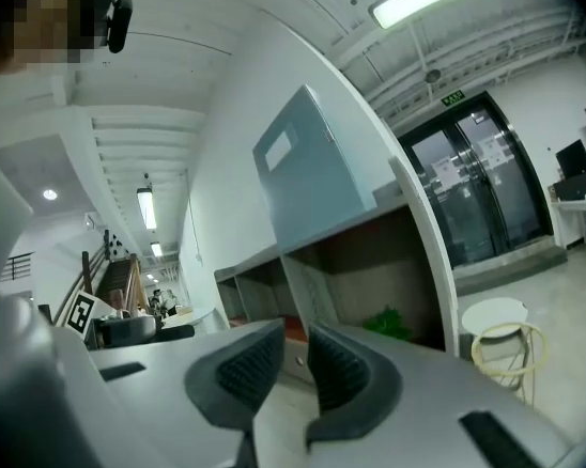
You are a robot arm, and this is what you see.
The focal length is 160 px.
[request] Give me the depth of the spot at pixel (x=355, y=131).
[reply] 12.7 inches
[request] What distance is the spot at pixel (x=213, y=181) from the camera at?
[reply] 43.0 inches
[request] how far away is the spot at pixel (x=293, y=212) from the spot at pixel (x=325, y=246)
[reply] 5.2 inches
